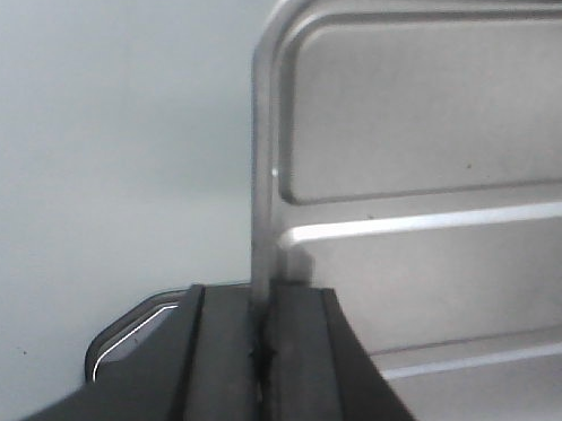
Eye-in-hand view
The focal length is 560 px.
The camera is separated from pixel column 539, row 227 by 16.3 cm.
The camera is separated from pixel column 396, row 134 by 13.9 cm.
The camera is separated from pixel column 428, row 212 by 15.1 cm.
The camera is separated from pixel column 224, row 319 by 10.8 cm.
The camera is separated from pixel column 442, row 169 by 14.7 cm.
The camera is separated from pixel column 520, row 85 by 14.1 cm.
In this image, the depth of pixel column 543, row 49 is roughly 13.8 cm.
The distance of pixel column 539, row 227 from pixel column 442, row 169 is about 3.8 cm.
